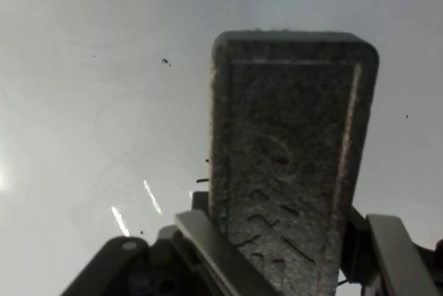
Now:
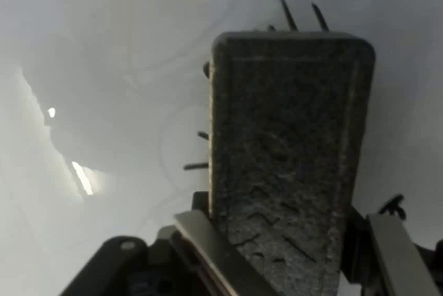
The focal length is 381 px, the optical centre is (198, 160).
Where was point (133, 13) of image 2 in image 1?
[165, 80]
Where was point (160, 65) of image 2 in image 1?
[181, 112]
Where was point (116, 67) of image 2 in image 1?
[152, 112]
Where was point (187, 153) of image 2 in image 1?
[197, 166]
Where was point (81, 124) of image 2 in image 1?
[126, 148]
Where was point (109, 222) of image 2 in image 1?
[142, 211]
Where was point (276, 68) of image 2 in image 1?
moved
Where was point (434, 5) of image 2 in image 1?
hidden
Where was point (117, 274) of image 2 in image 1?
on the gripper
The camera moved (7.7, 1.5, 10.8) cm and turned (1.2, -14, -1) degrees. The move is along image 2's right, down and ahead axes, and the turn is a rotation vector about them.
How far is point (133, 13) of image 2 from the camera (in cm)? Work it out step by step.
In image 1: (165, 80)
Lens distortion: small
With the camera's turn undone = (165, 80) rotated by (-1.2, 14, 1) degrees = (260, 88)
Disparity in x = 260 - 133 = 127 px
Pixels from centre = 260 - 198 = 62 px
Depth = (focal length × move right - pixels from centre × move ahead) / disparity = (381 × 7.7 - 62 × 10.8) / 127 = (2933.7 - 669.6) / 127 = 2264.1 / 127 = 17.8 cm
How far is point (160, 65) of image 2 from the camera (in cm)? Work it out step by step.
In image 1: (181, 112)
Lens distortion: small
With the camera's turn undone = (181, 112) rotated by (-1.2, 14, 1) degrees = (276, 120)
Disparity in x = 276 - 160 = 116 px
Pixels from centre = 276 - 198 = 78 px
Depth = (focal length × move right - pixels from centre × move ahead) / disparity = (381 × 7.7 - 78 × 10.8) / 116 = (2933.7 - 842.4) / 116 = 2091.3 / 116 = 18.0 cm
